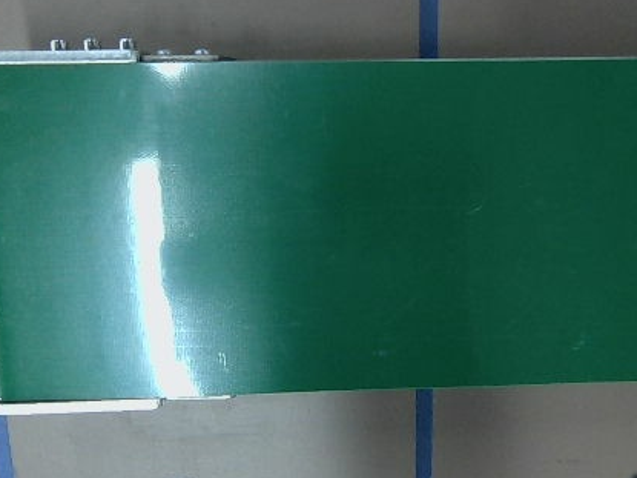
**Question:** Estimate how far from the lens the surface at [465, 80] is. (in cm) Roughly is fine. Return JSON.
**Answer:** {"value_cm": 30}

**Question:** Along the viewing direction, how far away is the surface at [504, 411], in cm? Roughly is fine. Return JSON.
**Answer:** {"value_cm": 41}

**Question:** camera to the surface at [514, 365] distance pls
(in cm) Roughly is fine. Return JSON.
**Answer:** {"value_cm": 33}

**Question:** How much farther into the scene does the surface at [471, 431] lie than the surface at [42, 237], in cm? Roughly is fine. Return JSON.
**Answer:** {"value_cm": 9}

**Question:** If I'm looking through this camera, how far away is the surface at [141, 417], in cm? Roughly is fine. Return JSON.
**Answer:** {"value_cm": 41}

